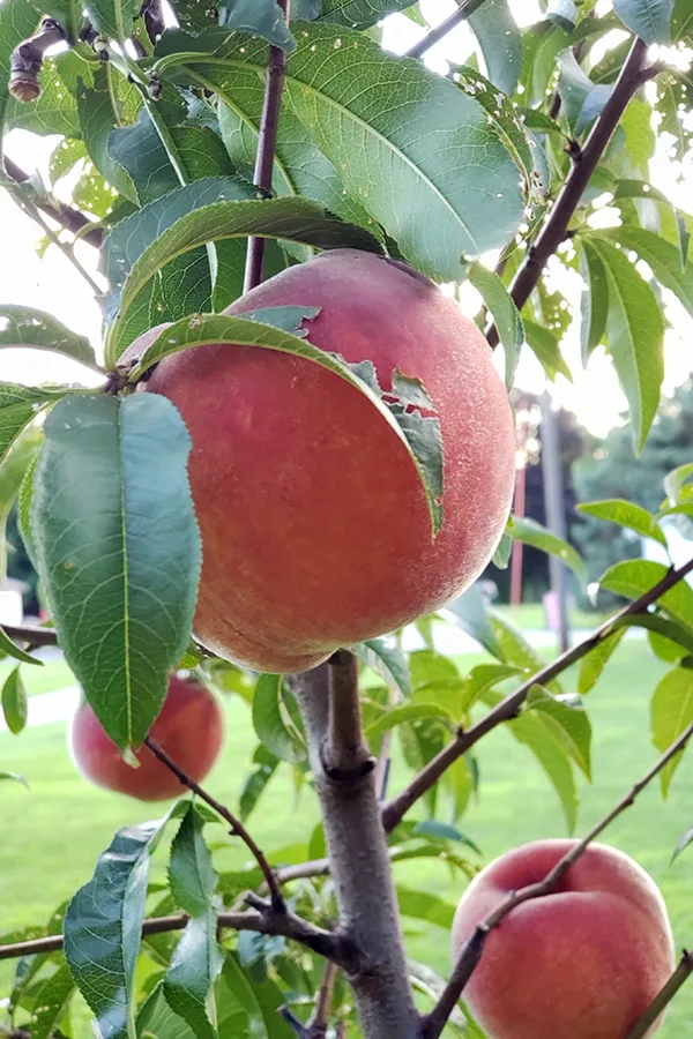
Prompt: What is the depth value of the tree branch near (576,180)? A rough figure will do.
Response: 0.41 meters.

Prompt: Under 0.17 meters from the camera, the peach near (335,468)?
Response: No.

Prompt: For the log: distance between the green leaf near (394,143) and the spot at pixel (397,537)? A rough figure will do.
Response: 0.08 meters.

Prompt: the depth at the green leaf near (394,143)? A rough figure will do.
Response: 0.32 meters.

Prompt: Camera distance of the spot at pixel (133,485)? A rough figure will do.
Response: 0.26 meters.

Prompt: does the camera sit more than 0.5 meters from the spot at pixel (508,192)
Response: No.

